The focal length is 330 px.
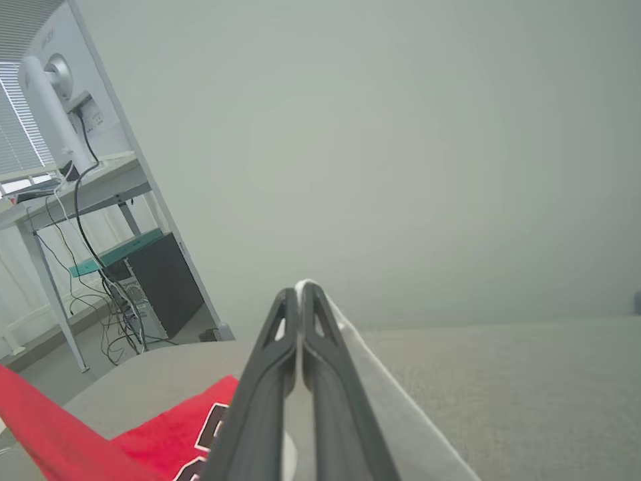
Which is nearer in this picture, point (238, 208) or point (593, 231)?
point (593, 231)

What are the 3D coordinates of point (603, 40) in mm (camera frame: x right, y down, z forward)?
(371, -262, 440)

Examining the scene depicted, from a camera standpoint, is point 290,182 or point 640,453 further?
point 290,182

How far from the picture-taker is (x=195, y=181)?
72.2cm

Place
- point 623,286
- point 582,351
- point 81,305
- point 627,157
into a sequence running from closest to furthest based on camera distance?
point 582,351 → point 627,157 → point 623,286 → point 81,305

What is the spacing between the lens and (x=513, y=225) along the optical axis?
0.563 m

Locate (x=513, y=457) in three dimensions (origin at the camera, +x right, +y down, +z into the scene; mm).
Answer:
(134, 151, 235)

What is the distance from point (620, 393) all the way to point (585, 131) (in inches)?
15.06

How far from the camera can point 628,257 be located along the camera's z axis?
0.529 m

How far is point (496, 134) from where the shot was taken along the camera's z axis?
519 millimetres

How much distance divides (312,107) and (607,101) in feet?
1.397

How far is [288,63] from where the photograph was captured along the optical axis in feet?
1.861

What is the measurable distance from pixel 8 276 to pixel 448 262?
2104 mm

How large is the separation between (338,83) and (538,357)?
0.476 metres

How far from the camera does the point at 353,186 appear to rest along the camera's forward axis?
618mm

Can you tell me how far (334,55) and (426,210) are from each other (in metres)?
0.303

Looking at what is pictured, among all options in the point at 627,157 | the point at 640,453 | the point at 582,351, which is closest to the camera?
the point at 640,453

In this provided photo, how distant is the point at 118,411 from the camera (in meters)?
0.444

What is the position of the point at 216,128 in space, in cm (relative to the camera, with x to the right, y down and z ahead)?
(-21.2, -22.8, 65.6)

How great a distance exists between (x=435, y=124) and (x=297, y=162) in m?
0.249

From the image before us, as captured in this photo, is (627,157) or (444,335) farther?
(627,157)

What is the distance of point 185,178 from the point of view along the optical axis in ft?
2.390

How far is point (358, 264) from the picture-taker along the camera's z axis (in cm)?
67.8
